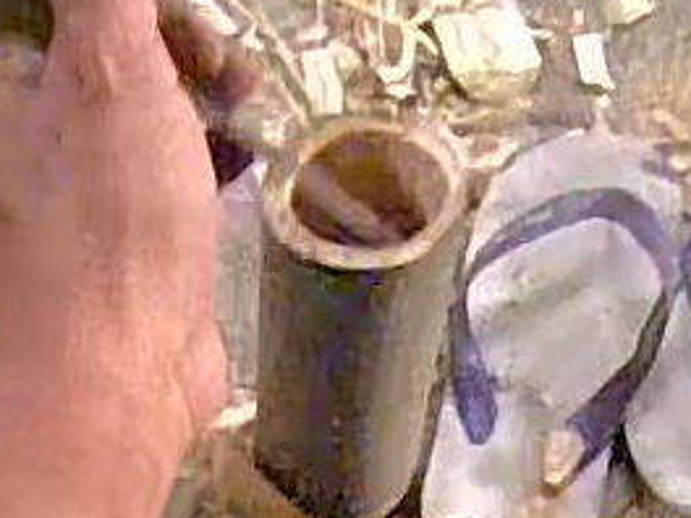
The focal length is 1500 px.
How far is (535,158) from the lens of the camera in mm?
777

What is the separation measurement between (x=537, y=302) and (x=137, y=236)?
0.427 metres

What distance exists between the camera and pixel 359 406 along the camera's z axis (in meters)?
0.655

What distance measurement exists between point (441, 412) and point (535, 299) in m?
0.076

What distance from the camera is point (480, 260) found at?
0.718m

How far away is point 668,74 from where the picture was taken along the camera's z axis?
0.823 metres

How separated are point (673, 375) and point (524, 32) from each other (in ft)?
0.768

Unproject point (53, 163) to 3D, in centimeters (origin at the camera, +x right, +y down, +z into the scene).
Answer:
(-6.2, -2.0, 32.0)

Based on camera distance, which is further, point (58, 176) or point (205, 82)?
point (205, 82)

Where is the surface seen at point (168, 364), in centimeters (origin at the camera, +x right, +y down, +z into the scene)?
(-3.7, 2.2, 31.7)

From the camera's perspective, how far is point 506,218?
0.745m

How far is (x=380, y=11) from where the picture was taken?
832mm

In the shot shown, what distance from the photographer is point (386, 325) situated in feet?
2.153

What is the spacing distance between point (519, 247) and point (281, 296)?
0.136 meters

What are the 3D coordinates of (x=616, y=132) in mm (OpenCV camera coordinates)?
(144, -67, 796)

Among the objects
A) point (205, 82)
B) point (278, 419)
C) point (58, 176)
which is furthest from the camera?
point (278, 419)

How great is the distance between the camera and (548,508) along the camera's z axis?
2.215ft

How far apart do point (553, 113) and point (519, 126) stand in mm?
22

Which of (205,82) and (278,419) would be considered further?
(278,419)

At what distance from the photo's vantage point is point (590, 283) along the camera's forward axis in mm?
723

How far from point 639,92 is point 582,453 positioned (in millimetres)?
227

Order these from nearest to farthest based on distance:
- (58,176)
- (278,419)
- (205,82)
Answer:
(58,176), (205,82), (278,419)
